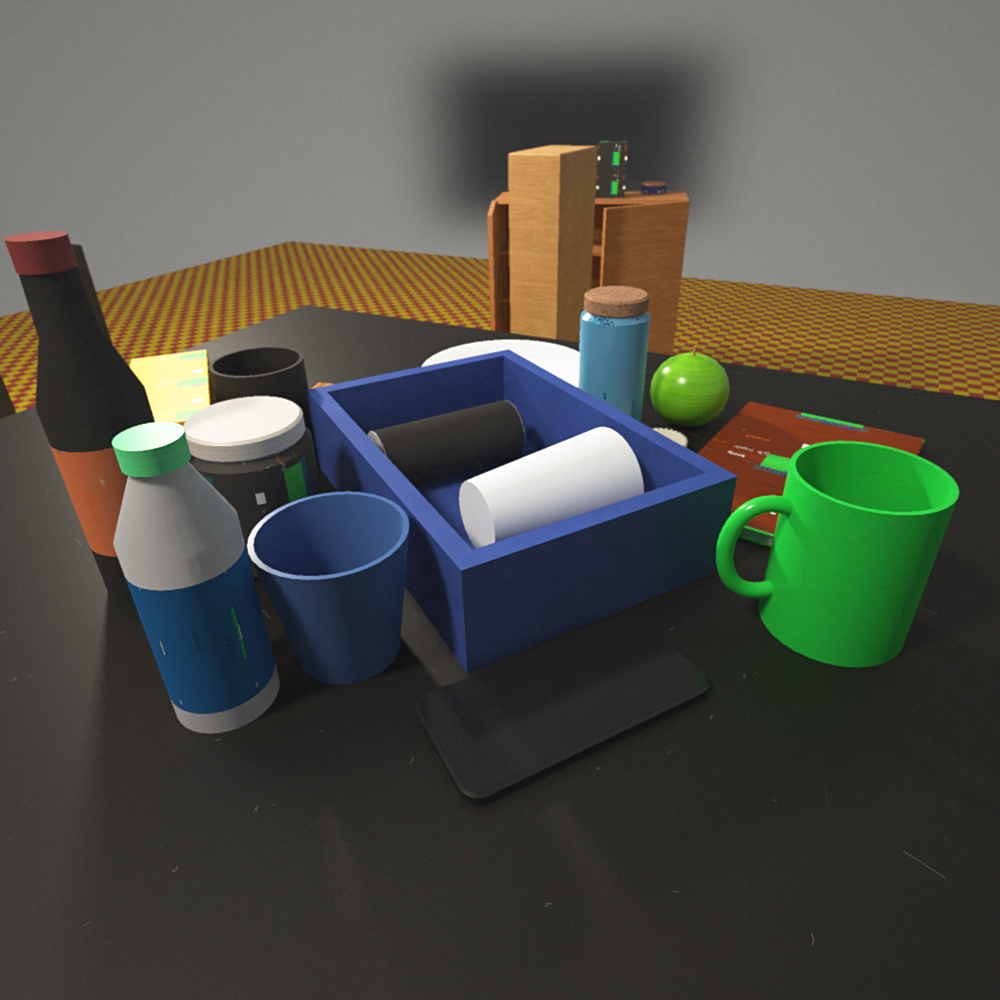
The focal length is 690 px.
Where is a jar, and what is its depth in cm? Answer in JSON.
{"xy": [615, 346], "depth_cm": 61.6}
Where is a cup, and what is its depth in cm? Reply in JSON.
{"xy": [550, 486], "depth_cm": 46.6}
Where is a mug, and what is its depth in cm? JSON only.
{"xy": [844, 551], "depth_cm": 37.1}
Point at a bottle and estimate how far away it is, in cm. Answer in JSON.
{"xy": [80, 392], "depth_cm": 39.6}
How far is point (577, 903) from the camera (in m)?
0.29
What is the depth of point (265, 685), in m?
0.38
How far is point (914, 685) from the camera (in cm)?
39.2
